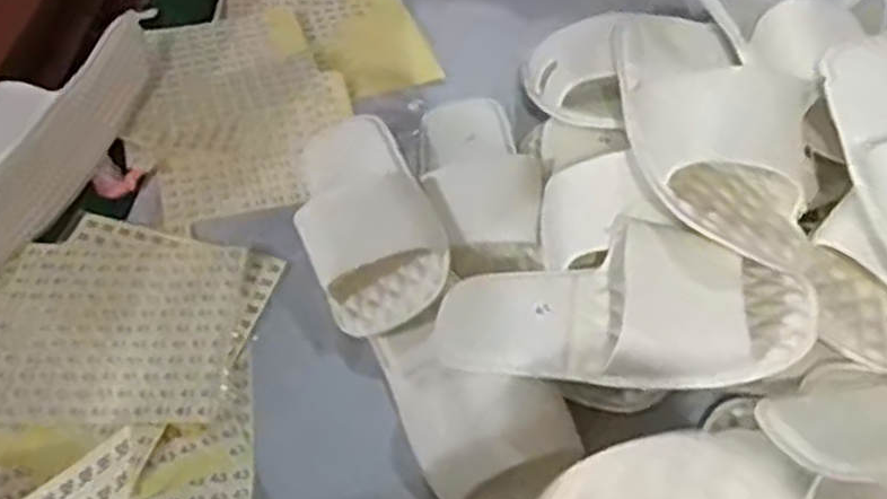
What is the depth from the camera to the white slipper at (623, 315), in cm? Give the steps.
Opposite edges: (453, 285), (818, 324)
Physical size across the view: about 22.6 cm
Size in pixels = sqrt((818 - 453)^2 + (324 - 285)^2) = 367 px
Focal length: about 900 px
Distance = focal length * physical size / size in pixels = 900 * 22.6 / 367 = 55.4 cm
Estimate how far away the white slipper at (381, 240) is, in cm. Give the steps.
Opposite edges: (327, 127), (410, 321)
Physical size across the view: about 16.7 cm
Size in pixels = sqrt((410 - 327)^2 + (321 - 127)^2) = 211 px
Distance = focal length * physical size / size in pixels = 900 * 16.7 / 211 = 71.2 cm
